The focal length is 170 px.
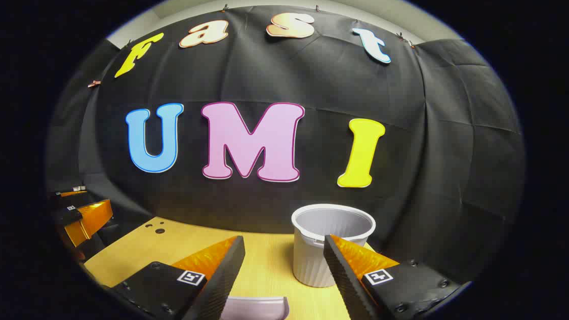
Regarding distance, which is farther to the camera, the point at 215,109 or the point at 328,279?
the point at 215,109

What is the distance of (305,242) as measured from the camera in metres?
0.292

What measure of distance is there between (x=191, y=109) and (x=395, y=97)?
0.880 metres

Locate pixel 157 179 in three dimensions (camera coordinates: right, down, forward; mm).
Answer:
(-592, 94, 579)

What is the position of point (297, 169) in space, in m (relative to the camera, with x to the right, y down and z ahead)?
(0.050, 0.042, 0.600)

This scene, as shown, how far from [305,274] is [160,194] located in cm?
72.4

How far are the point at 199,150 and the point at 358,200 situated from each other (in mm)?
701

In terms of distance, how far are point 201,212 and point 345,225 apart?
58.7 cm

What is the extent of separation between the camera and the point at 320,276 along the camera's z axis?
291 millimetres

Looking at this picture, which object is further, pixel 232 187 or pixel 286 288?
pixel 232 187

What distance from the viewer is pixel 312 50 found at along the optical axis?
1.710 feet

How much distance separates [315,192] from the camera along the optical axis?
61.7 centimetres

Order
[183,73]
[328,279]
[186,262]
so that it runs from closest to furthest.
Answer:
[186,262], [328,279], [183,73]

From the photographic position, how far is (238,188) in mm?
608

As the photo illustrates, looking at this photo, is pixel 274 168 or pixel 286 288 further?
pixel 274 168

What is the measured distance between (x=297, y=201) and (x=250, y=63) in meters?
0.658

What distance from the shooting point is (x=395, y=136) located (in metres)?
0.587

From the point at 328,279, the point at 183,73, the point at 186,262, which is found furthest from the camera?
the point at 183,73

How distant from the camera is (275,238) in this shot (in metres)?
0.619

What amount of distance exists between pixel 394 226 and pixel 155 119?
1.312 meters

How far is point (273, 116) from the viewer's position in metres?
0.563

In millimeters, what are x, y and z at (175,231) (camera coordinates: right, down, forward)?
(-525, 382, 581)

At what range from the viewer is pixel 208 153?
57.8 cm
